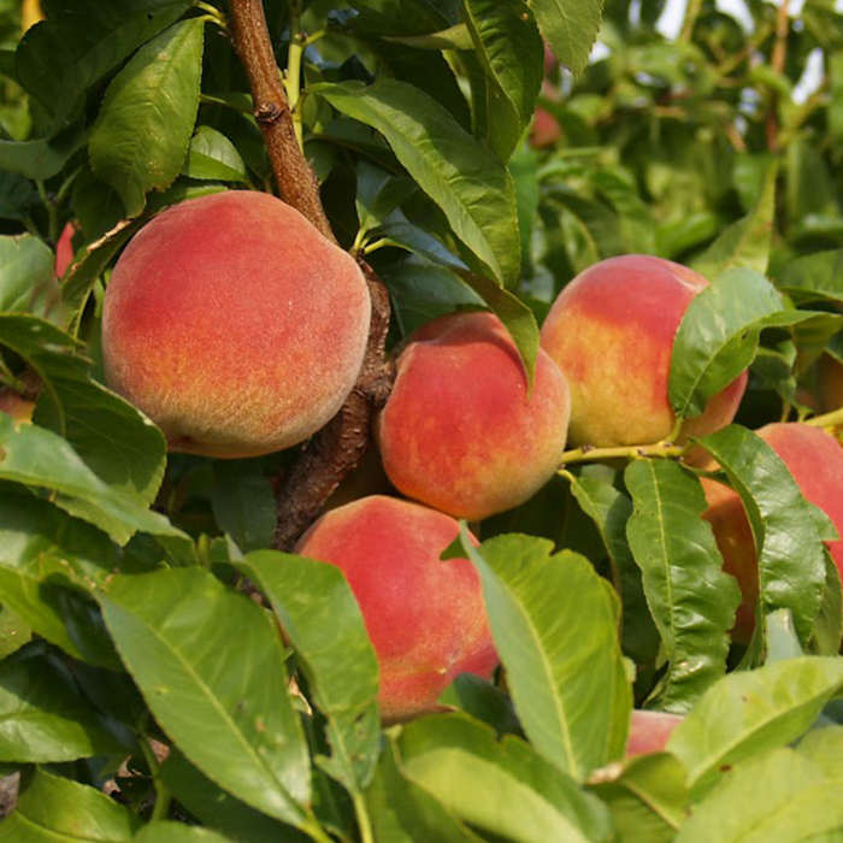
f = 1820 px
width check, the green leaf at column 213, row 684 vs 2 centimeters: is it wider yes
Hey, how wide's the peach at column 235, row 324 (centimeters)? 8 centimeters
Before the grasp: does the twig at column 339, row 432 fit within a 3 centimeters grip aperture? yes
In the actual world, the peach at column 235, row 324 is how far from the green leaf at column 213, row 684 (centimeters)? 13 centimeters
